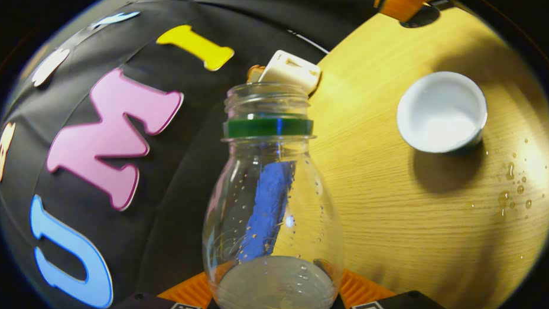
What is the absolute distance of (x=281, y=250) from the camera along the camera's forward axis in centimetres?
6.4

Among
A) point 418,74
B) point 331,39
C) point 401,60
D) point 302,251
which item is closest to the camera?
point 302,251

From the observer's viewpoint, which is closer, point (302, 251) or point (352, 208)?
point (302, 251)

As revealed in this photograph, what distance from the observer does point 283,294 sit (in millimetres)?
58

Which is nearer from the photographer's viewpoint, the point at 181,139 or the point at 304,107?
the point at 304,107

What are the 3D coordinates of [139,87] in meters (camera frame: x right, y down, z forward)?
(-0.376, -0.230, 0.401)

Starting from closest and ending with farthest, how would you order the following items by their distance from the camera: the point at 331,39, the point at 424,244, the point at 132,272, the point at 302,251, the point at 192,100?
the point at 302,251 → the point at 424,244 → the point at 132,272 → the point at 192,100 → the point at 331,39

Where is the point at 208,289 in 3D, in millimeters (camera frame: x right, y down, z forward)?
(-39, 86, 77)

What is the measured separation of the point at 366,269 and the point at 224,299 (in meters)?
0.166

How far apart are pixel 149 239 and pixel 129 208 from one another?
99 mm

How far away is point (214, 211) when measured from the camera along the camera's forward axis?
0.075 m

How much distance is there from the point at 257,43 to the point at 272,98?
28.26 inches

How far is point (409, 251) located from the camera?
0.399 ft

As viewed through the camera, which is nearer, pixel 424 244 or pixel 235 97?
pixel 235 97

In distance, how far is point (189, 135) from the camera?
46.5cm

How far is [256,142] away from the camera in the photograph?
0.075 m

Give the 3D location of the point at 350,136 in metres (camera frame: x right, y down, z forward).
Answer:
(0.124, -0.037, 0.294)

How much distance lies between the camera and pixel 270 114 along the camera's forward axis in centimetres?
7.6

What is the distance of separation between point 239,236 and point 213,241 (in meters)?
0.014

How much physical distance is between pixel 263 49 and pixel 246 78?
16.7 cm

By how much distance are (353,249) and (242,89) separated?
0.717 feet

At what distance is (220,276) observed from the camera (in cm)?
6.5

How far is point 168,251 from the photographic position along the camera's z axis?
0.352 meters
